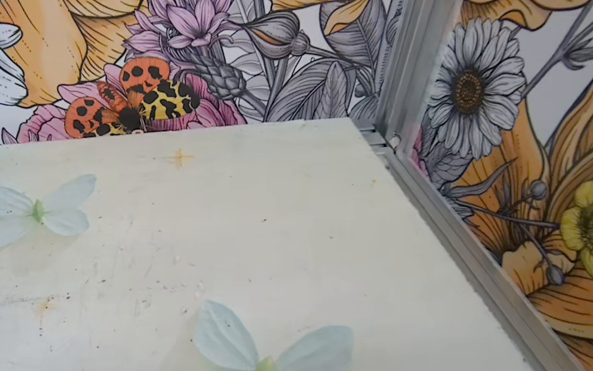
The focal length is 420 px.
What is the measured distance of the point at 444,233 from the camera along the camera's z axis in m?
0.37

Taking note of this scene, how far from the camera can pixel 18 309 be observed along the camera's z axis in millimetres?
252

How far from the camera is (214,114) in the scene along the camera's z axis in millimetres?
479

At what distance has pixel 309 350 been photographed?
0.879 ft

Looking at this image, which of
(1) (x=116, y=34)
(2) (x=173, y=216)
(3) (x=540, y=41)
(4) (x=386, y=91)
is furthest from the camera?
(4) (x=386, y=91)

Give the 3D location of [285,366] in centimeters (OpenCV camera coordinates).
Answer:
(-0.9, 10.5, 25.6)

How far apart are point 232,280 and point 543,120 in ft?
0.87

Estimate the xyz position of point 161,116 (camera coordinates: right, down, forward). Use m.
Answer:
(-0.157, -0.073, 0.460)

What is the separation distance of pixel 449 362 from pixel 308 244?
118 mm

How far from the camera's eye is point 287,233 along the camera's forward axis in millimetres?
344

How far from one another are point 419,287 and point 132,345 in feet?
0.67

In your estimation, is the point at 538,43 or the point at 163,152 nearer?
the point at 538,43

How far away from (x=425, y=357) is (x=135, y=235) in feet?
0.72

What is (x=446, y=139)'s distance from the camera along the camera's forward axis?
1.540 feet

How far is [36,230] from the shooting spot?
30.7 centimetres

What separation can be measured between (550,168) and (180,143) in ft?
1.03

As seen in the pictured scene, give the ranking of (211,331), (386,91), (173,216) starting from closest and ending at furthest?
(211,331)
(173,216)
(386,91)

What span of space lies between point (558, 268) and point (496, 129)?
0.386ft

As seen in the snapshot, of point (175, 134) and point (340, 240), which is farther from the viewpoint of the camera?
point (175, 134)

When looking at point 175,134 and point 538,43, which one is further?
point 175,134

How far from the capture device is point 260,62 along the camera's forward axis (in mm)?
467

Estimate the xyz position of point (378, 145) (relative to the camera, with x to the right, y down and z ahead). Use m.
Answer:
(0.085, -0.040, 0.504)

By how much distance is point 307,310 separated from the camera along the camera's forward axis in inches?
11.43
